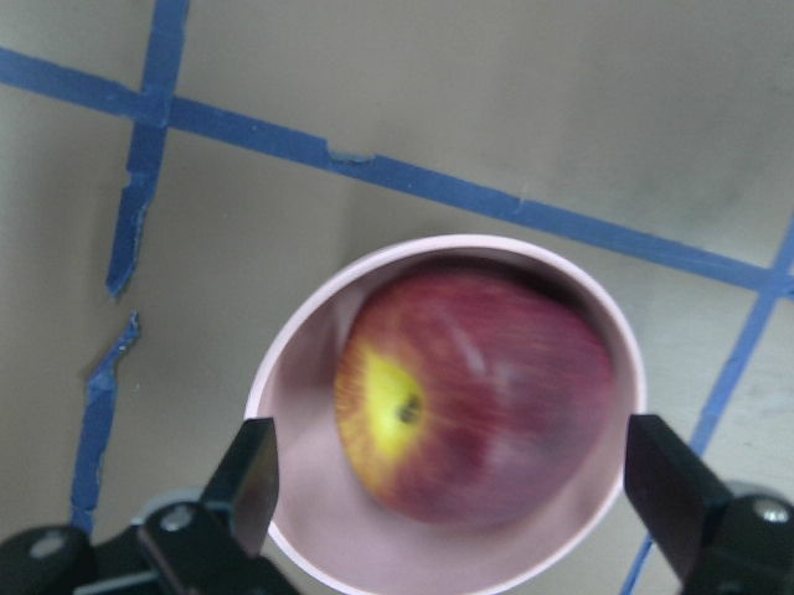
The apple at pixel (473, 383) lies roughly 0.8 in from the fingertips.
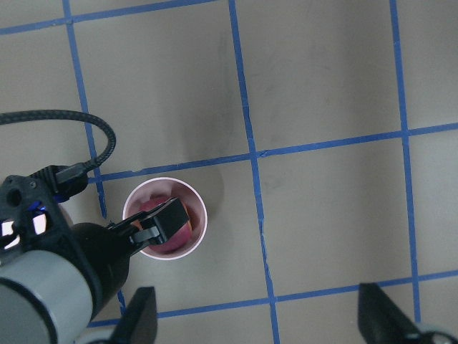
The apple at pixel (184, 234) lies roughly 13.7 in from the fingertips.
